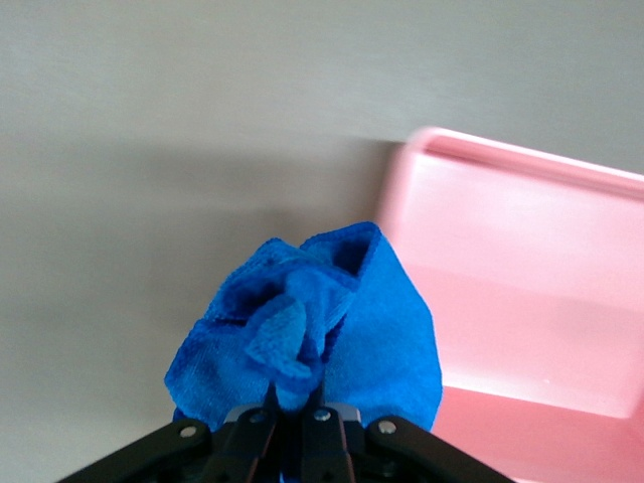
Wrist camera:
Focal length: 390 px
Which one is deeper in the image, pixel (271, 306) or pixel (601, 73)?
pixel (601, 73)

Is the wad at pixel (313, 333) more than 21 centimeters from where the picture was taken? Reply YES or NO.
NO

need distance pixel (545, 439) to the wad at pixel (313, 333)
(in centimetres) A rough figure will do. Digits only.
33

Tell me by how much pixel (380, 76) is farther from the camera than pixel (175, 436). (in centimetres) A rough figure will do. Digits only.
20

Is pixel (545, 439) in front of pixel (181, 438), as seen from the camera? Reply YES or NO.
NO

How far is it from pixel (181, 438) over to pixel (601, 73)? (in centimetres) A rough figure will do. Digits only.
38

What's the depth to pixel (614, 126)? (in centimetres) A rough figure will do. Digits only.
32

What is the direct line distance between pixel (175, 436) and pixel (380, 76)? (in centimetres) A rough figure will do. Digits only.
29

